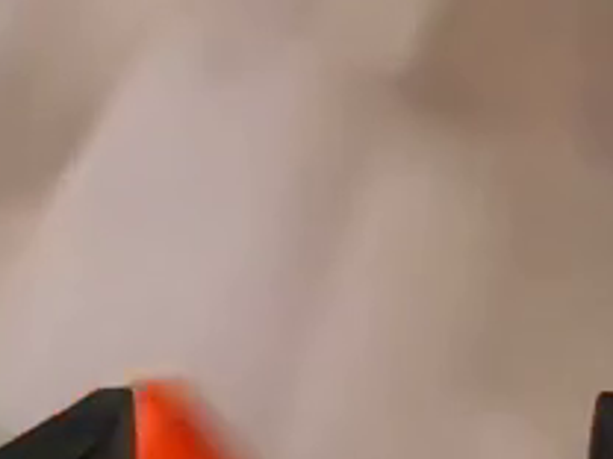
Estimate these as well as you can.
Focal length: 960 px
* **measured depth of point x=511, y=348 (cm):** 30.5
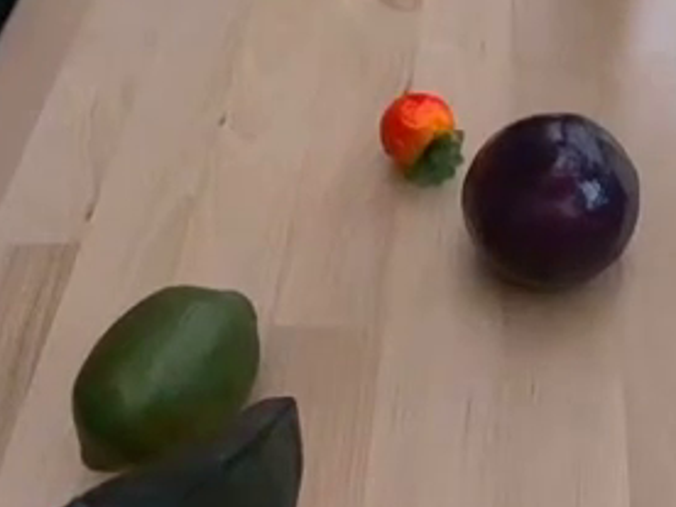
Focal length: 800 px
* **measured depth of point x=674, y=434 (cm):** 26.8
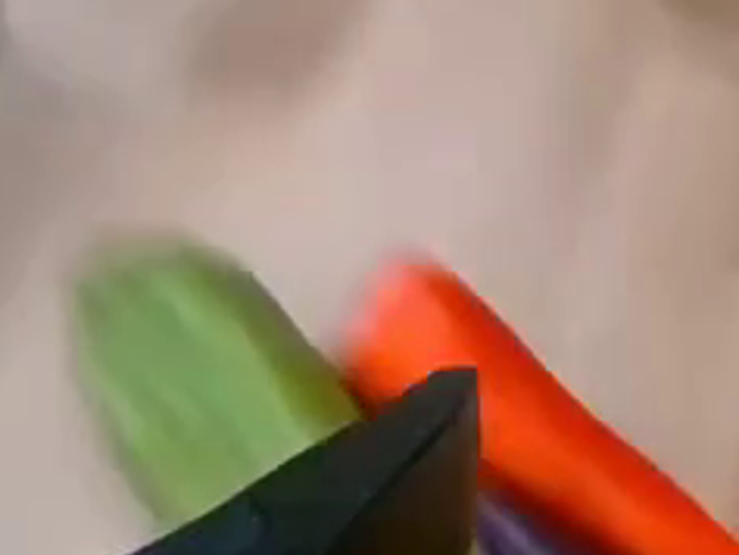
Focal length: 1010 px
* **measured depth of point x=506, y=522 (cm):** 24.7
